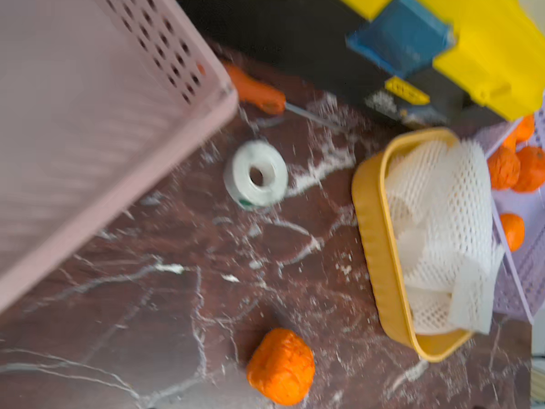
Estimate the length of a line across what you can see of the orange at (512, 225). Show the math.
Actual size ≈ 5.9 cm
Endpoints: (509, 213), (519, 247)
Size in pixels = √((519 − 509)² + (247 − 213)²) = 35 px
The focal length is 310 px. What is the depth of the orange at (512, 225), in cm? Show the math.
Depth = focal length × actual size / size in pixels = 310 × 5.9 / 35 = 52.3 cm
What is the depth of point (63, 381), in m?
0.225
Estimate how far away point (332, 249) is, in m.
0.360
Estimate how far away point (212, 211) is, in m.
0.285
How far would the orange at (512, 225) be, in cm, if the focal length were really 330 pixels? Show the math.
Depth = focal length × actual size / size in pixels = 330 × 5.9 / 35 = 55.6 cm
